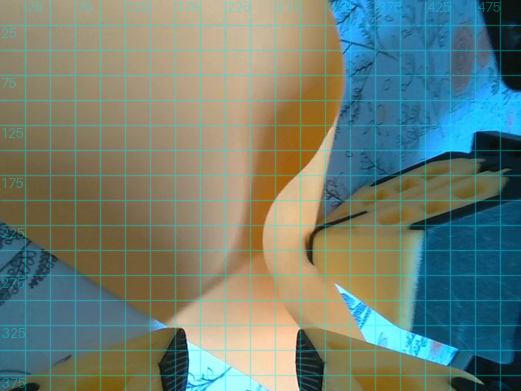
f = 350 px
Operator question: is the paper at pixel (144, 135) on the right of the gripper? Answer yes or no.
No

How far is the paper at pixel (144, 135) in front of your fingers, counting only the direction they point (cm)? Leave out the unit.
1.6

